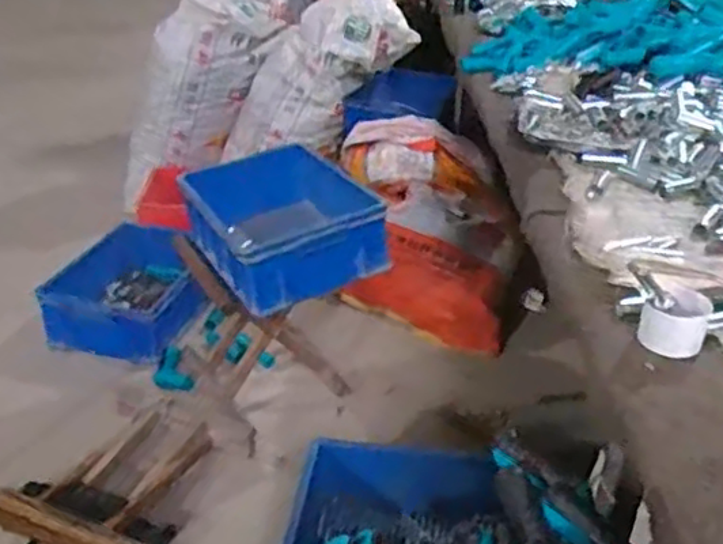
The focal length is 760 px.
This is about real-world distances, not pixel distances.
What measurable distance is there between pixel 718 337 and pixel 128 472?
990 mm

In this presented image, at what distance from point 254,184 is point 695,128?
0.819 m

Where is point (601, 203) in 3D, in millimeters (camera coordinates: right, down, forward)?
(338, -97, 1069)

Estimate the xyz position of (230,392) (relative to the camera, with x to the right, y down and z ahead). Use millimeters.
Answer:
(-268, 246, 1553)

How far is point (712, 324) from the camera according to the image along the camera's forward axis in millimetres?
798

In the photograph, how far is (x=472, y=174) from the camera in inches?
74.75

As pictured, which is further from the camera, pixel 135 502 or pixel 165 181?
pixel 165 181

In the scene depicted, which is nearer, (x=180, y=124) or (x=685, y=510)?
(x=685, y=510)

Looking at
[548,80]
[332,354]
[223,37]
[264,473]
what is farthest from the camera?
[223,37]

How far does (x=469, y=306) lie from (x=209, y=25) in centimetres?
103.5

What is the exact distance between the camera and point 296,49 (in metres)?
2.089

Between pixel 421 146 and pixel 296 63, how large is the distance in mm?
483

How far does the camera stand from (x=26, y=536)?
122.4 centimetres

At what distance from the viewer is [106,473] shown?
1329 millimetres

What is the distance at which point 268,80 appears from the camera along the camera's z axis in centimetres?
215.9

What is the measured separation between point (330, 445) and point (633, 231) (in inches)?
23.08

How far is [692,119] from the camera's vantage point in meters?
1.260

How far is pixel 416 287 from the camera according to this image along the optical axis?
1696 mm

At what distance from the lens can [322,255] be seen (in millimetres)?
1330

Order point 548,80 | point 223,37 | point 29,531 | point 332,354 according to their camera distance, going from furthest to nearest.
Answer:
point 223,37 → point 332,354 → point 548,80 → point 29,531

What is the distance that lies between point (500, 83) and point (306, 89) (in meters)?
0.702

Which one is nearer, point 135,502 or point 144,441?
point 135,502

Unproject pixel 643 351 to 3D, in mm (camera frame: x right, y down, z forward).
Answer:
(286, 81, 770)
